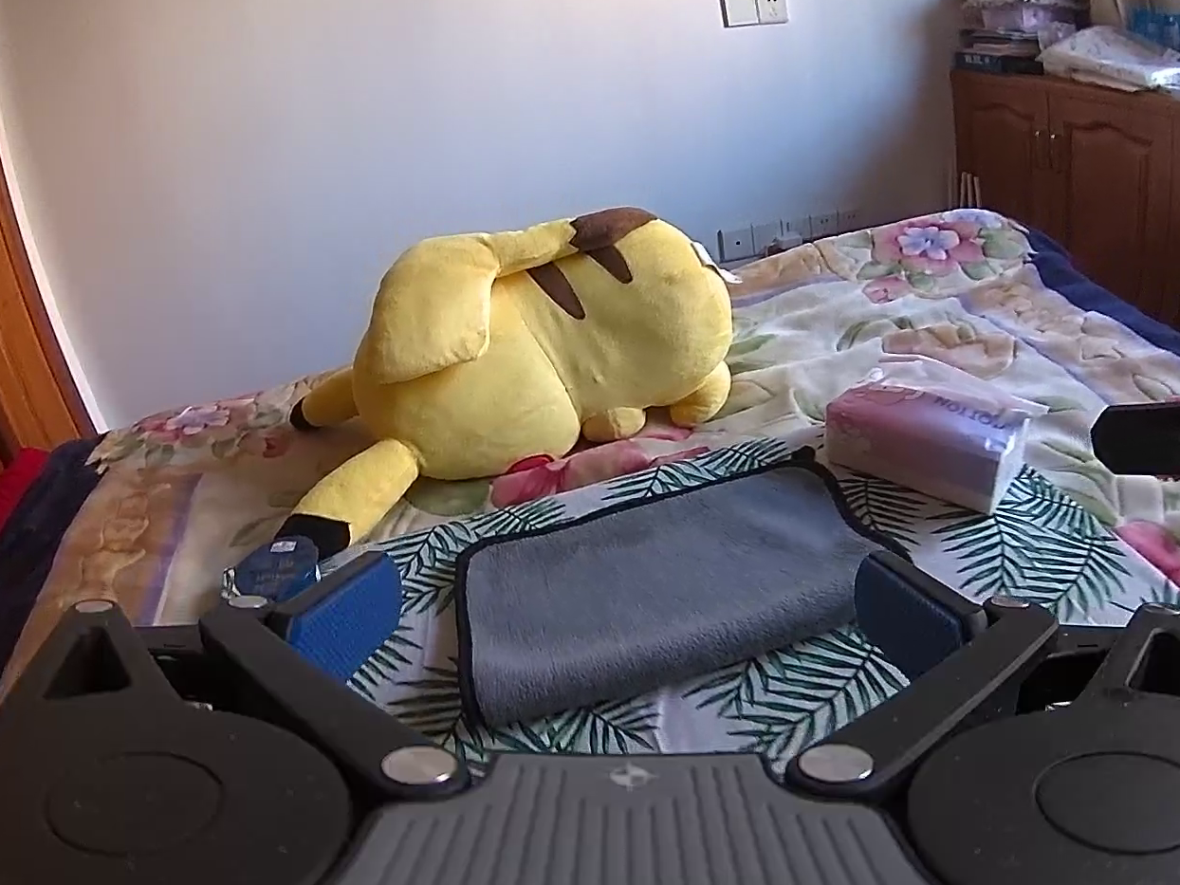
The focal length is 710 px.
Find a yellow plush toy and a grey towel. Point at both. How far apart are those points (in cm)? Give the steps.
Yellow plush toy: at (502, 347), depth ≈ 64.3 cm
Grey towel: at (613, 604), depth ≈ 46.0 cm
Difference across the image ≈ 21.3 cm
Depth difference = 64.3 − 46.0 = 18.3 cm
Distance = √(difference across the image² + depth difference²) = √(21.3² + 18.3²) = 28.1 cm
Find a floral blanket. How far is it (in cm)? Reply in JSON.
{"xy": [196, 484], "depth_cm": 68.4}
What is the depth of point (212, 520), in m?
0.632
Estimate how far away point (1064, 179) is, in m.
1.404
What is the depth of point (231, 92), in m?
1.323
